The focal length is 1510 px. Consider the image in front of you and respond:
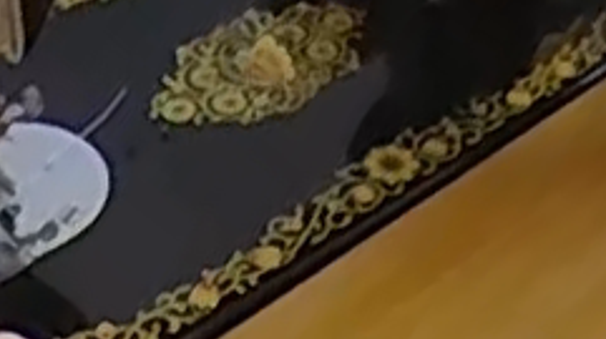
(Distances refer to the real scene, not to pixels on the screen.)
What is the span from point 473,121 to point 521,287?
7.5cm

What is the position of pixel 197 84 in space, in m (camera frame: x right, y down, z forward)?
(-0.038, -0.031, 0.548)

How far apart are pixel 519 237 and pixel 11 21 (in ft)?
0.57

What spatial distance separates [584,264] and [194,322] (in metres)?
0.13

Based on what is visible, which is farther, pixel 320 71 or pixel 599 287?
pixel 320 71

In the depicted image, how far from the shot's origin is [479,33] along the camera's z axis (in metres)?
0.63

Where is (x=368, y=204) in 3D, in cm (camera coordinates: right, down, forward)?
(2.1, 1.2, 49.7)

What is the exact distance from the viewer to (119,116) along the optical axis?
0.53m

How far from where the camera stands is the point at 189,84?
1.798 feet

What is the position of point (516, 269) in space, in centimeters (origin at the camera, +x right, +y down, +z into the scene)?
(6.9, 3.3, 48.4)

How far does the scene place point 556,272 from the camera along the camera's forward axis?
1.599 feet

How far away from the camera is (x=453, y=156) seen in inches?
20.37

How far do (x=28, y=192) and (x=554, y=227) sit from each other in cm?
17.3

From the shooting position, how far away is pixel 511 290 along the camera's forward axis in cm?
48.1

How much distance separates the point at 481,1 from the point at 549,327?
181 mm

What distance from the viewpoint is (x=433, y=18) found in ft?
2.06

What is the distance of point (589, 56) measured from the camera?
56.2cm

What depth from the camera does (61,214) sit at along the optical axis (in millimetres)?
507

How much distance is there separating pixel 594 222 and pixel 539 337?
47 millimetres
